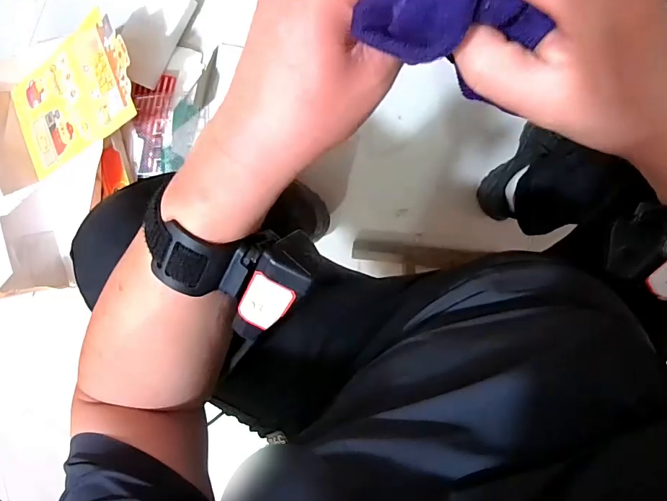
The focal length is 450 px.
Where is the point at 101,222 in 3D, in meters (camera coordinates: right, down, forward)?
(-0.193, -0.019, 0.331)

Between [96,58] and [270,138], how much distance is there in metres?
0.651

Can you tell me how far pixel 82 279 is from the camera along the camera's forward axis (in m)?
0.328

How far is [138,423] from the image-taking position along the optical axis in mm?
248

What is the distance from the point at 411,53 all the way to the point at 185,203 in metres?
0.132

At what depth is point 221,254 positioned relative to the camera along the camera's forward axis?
23.1 centimetres

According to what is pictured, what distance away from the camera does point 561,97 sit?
0.138 meters

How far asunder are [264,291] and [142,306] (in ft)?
0.243

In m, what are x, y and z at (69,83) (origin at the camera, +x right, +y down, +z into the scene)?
(-0.501, -0.293, 0.675)

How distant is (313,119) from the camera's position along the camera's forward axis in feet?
0.619

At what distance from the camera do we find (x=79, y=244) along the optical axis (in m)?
0.338

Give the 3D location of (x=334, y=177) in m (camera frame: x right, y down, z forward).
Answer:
(0.001, -0.136, 0.820)

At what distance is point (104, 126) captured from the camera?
69.2cm

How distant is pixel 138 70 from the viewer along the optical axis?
2.463 ft

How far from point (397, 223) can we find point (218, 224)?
2.129 feet

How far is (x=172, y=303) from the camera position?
0.238 metres
